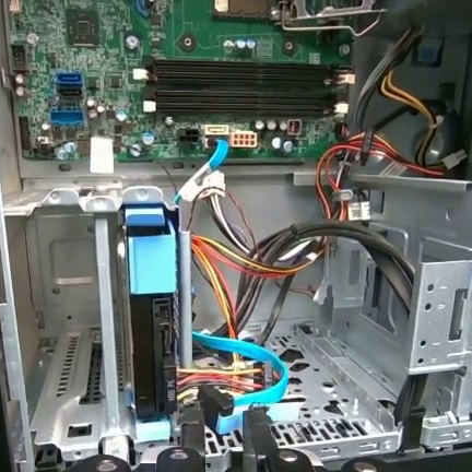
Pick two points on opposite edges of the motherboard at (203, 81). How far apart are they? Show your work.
Physical span ≈ 23.6 cm
Endpoints: (11, 81), (347, 81)
Span in the image = 347 - 11 = 336 px
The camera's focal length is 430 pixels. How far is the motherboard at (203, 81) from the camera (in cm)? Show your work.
Distance from the camera = focal length × physical span / span in the image = 430 × 23.6 / 336 = 30.2 cm
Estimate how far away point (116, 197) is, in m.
0.186
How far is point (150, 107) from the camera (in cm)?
28.9
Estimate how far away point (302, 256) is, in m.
0.335
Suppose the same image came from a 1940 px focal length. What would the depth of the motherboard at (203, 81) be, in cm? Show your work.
Distance from the camera = focal length × physical span / span in the image = 1940 × 23.6 / 336 = 136.3 cm
